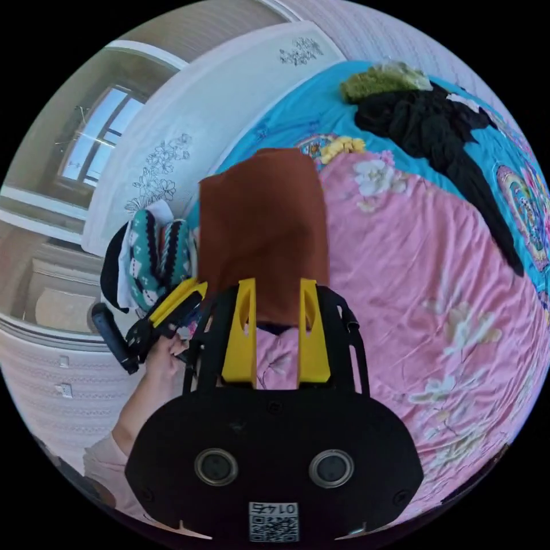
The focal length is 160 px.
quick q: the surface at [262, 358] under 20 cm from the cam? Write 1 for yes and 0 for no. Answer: 0
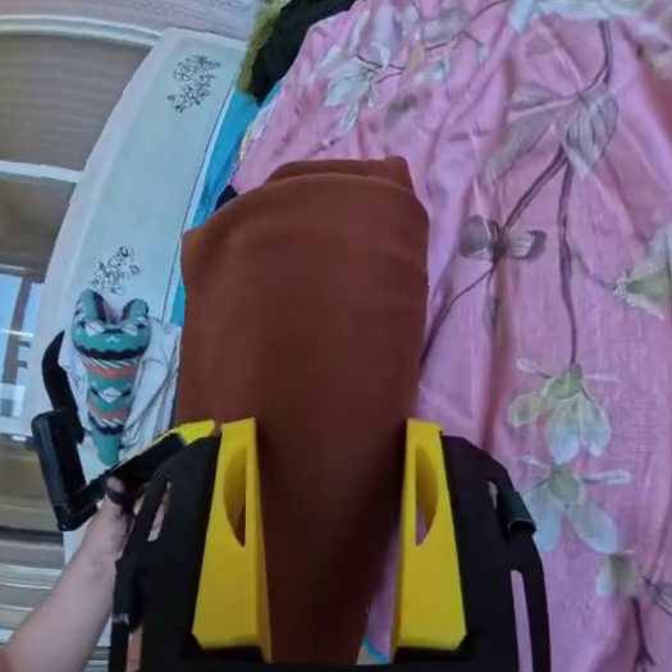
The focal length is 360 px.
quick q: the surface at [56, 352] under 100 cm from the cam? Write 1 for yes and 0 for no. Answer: 1
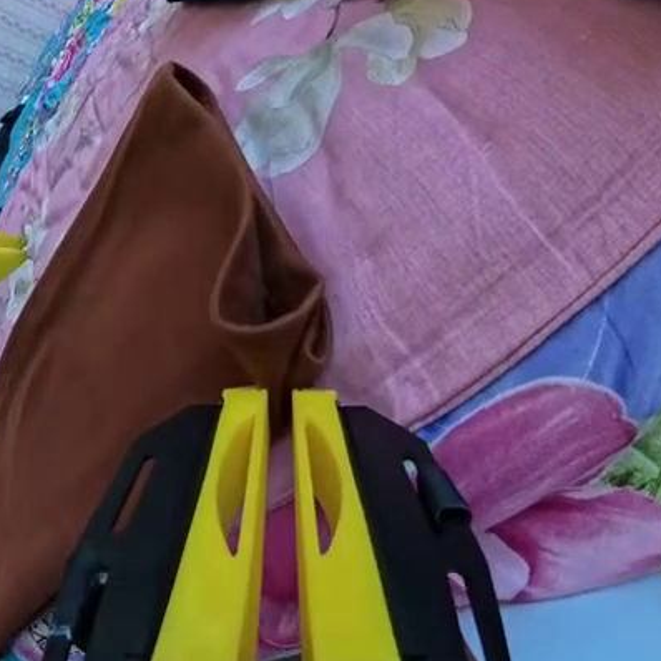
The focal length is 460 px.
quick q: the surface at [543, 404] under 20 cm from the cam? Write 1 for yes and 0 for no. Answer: 1
